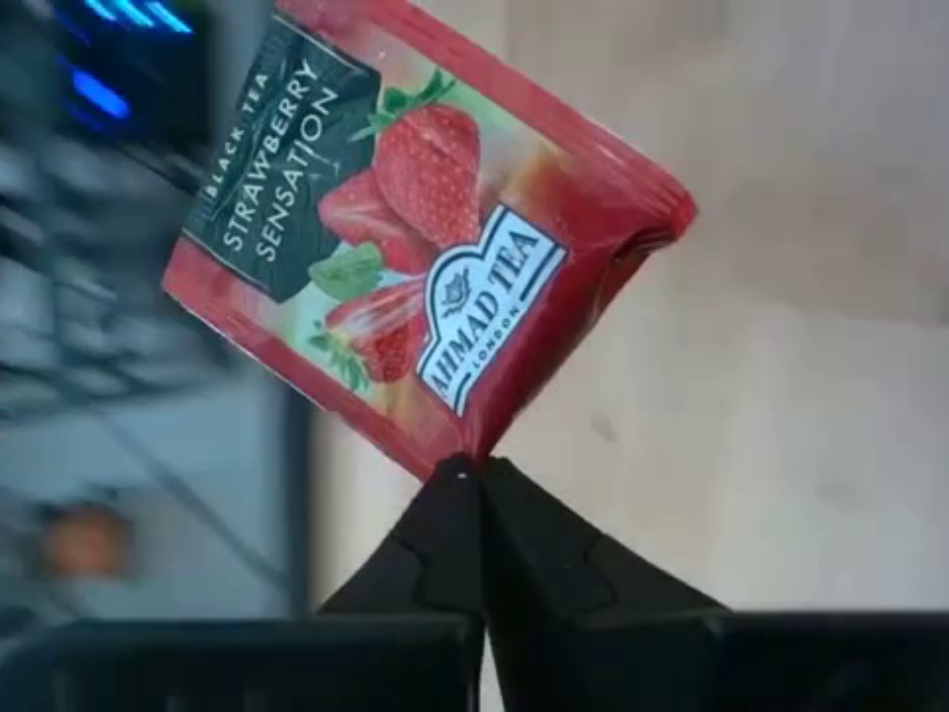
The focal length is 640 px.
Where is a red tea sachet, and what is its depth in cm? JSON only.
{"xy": [400, 234], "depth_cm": 10.1}
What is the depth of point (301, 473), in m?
0.34
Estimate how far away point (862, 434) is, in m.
0.15
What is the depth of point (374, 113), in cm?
10.0
